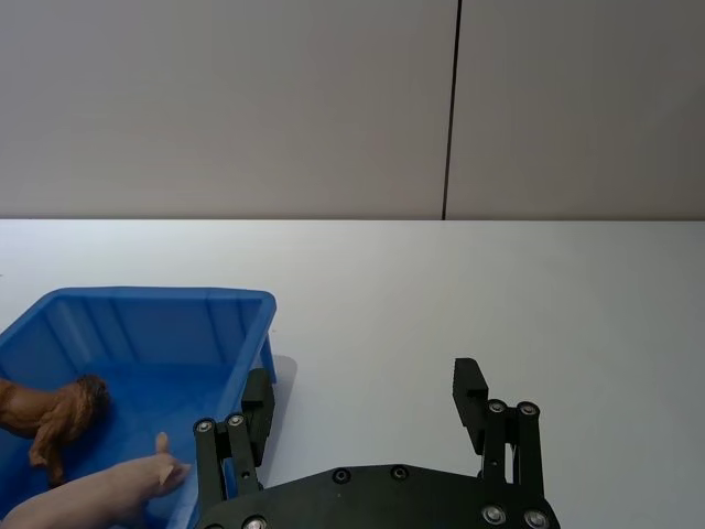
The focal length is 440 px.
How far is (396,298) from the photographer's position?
0.422 meters

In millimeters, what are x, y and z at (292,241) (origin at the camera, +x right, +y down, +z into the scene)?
(-70, -27, 517)

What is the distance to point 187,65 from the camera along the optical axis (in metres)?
0.486

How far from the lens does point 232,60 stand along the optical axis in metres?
0.478

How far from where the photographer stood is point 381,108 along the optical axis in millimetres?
489

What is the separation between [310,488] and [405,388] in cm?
23.3

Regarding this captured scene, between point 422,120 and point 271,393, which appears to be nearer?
point 271,393

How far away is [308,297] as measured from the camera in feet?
1.405

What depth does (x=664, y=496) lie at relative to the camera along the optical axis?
0.256 m

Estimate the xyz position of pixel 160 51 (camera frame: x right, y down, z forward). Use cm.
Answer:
(-21.3, -23.9, 48.1)

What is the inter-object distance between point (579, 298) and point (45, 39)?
632 mm

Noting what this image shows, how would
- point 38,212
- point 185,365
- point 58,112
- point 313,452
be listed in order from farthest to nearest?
point 38,212 → point 58,112 → point 185,365 → point 313,452

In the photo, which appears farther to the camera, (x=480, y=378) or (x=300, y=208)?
(x=300, y=208)

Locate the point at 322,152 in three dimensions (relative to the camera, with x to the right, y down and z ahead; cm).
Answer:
(-3.5, -13.6, 52.5)

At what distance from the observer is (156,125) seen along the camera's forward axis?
52.5cm

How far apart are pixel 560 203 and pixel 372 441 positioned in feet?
1.266

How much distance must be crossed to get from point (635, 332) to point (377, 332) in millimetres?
221

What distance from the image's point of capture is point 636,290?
0.414 m

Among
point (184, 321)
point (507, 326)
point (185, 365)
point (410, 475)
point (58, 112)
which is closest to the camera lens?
point (410, 475)

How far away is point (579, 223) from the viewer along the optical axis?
20.51 inches

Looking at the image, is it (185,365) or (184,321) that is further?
(185,365)

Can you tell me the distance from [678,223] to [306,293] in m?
0.445

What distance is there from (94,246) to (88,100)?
0.175 m
